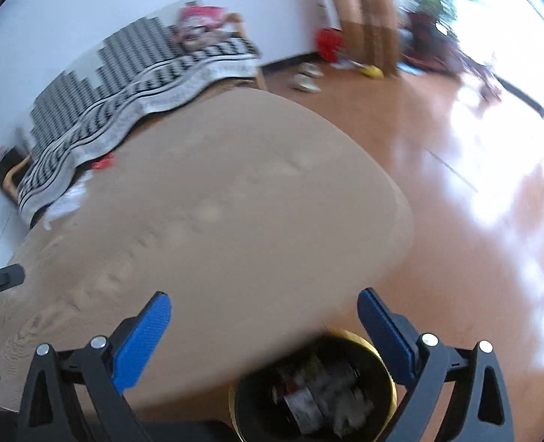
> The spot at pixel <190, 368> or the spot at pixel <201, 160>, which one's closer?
spot at pixel <190, 368>
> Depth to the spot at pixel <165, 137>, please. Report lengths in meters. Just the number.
0.366
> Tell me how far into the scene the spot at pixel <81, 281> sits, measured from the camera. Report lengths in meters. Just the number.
0.209
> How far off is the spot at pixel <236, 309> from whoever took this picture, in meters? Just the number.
0.161
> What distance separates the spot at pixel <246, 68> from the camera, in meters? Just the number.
0.975
